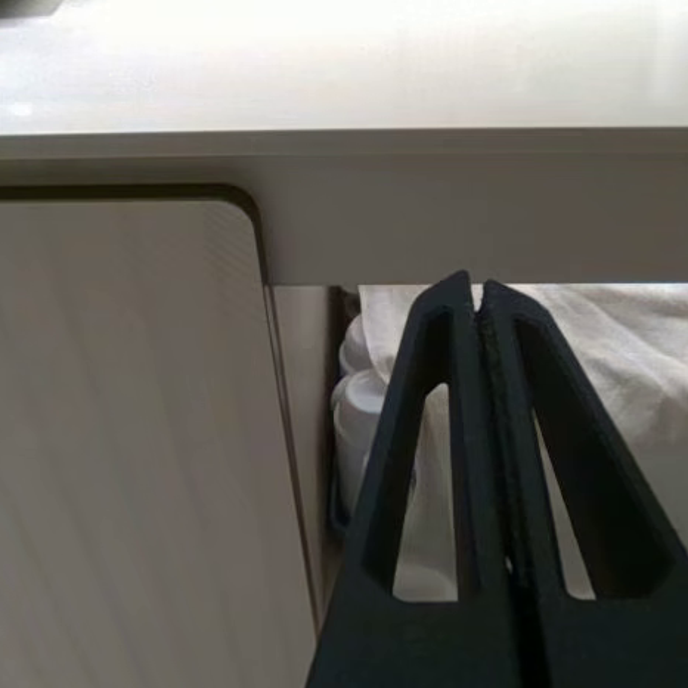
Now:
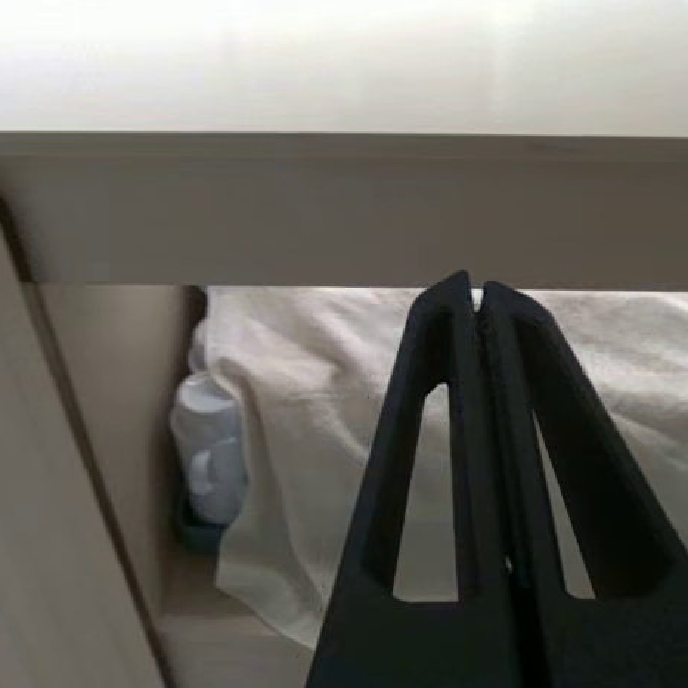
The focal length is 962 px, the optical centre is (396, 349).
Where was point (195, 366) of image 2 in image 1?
[350, 365]
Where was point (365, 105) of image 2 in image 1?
[634, 96]
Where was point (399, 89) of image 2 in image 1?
[660, 79]
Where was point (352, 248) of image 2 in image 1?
[608, 242]
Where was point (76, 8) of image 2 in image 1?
[288, 1]
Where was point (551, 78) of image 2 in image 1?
out of view
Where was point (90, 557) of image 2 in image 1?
[276, 561]
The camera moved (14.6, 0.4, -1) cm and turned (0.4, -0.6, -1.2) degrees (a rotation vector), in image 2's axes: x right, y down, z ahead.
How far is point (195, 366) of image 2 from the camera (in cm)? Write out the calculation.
Match in image 1: (350, 365)
Lens distortion: small
With the camera's turn undone = (350, 365) rotated by (-0.4, 0.6, 1.2) degrees = (360, 371)
Parallax in x = 360 - 195 = 165 px
Pixels from centre = 360 - 396 = -36 px
Depth = (focal length * move right - pixels from centre * move ahead) / parallax = (962 * 14.6 - (-36) * (-1)) / 165 = (14045.2 - 36) / 165 = 14009.2 / 165 = 84.9 cm
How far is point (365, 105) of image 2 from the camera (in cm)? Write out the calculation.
Match in image 1: (634, 96)
Lens distortion: small
With the camera's turn undone = (634, 96) rotated by (-0.4, 0.6, 1.2) degrees = (649, 108)
Parallax in x = 649 - 365 = 284 px
Pixels from centre = 649 - 396 = 253 px
Depth = (focal length * move right - pixels from centre * move ahead) / parallax = (962 * 14.6 - 253 * (-1)) / 284 = (14045.2 - (-253)) / 284 = 14298.2 / 284 = 50.3 cm
